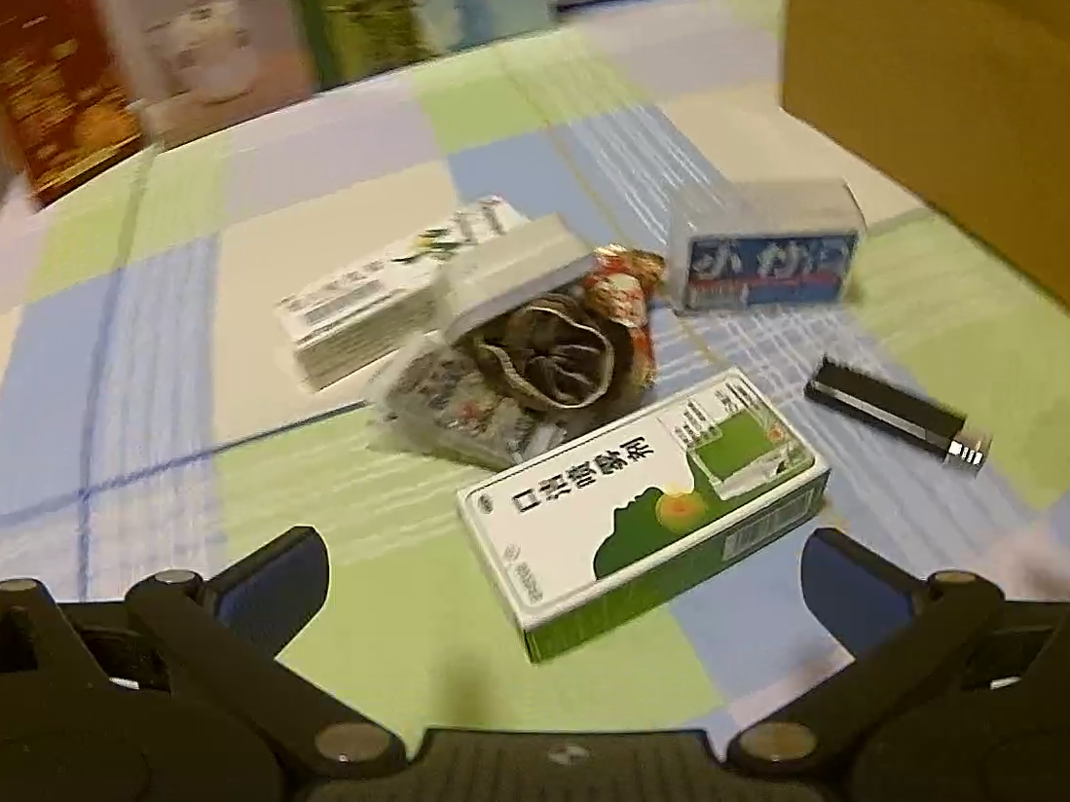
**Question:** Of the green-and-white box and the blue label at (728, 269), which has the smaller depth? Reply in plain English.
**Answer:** In the depth comparison of the green-and-white box and the blue label at (728, 269), the closer one is the green-and-white box.

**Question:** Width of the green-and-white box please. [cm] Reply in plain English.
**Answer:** The breadth of the green-and-white box is about 6.2 centimetres.

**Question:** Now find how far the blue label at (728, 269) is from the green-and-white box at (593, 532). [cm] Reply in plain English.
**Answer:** The distance of the green-and-white box at (593, 532) from the blue label at (728, 269) is about 13.7 centimetres.

